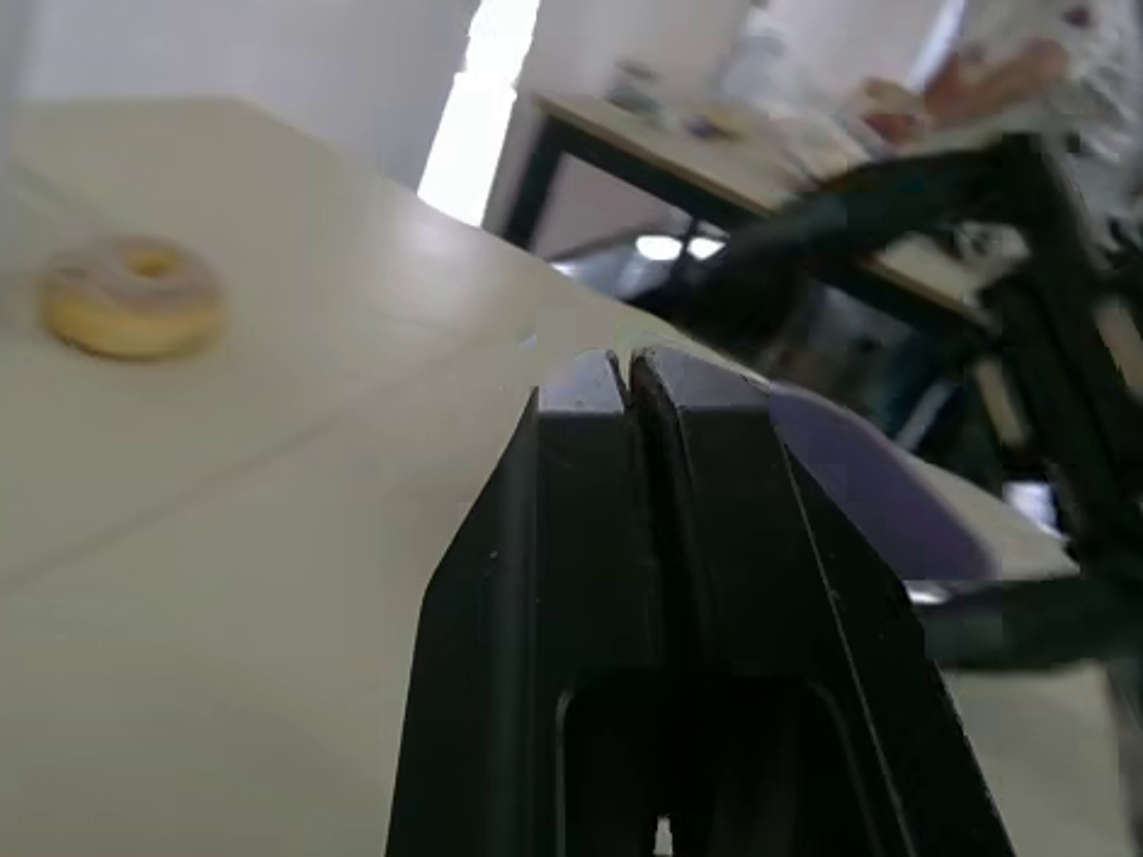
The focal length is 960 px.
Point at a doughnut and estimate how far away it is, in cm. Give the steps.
Location: (134, 297)
Edges: (37, 298), (224, 298)
Size in the image = 224 − 37 = 187 px
Real size ≈ 8.6 cm
Depth = focal length × real size / size in the image = 960 × 8.6 / 187 = 44.1 cm
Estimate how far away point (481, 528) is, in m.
0.07
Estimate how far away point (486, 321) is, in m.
0.63
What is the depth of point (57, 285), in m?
0.43
